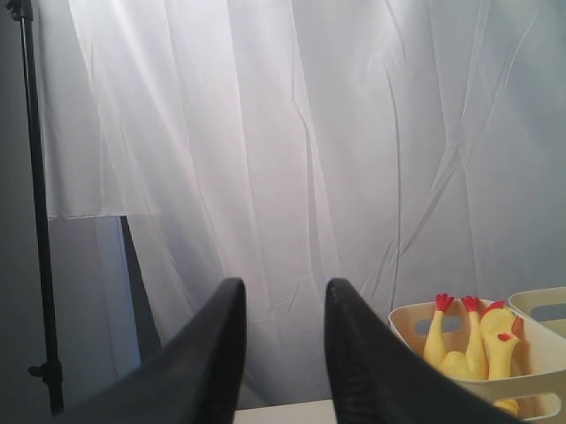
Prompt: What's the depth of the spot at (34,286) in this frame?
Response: approximately 867 millimetres

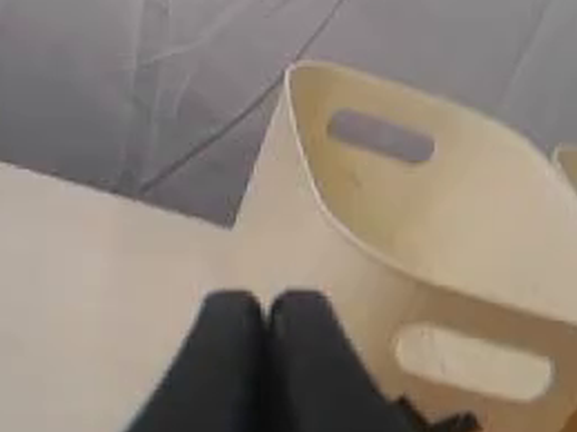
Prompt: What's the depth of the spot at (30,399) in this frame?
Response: approximately 551 millimetres

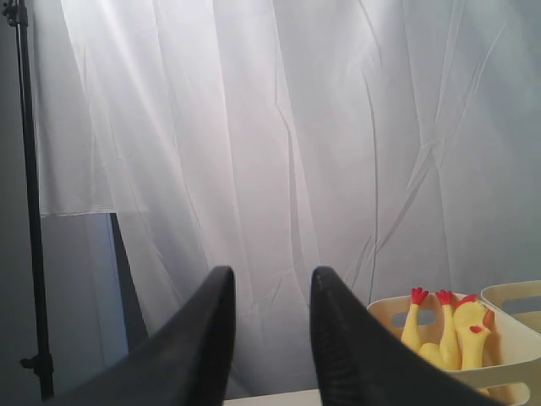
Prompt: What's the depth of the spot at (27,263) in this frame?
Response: approximately 856 millimetres

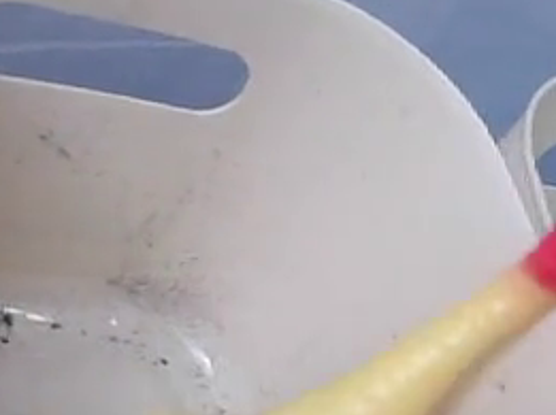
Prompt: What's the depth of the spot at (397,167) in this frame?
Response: approximately 294 millimetres

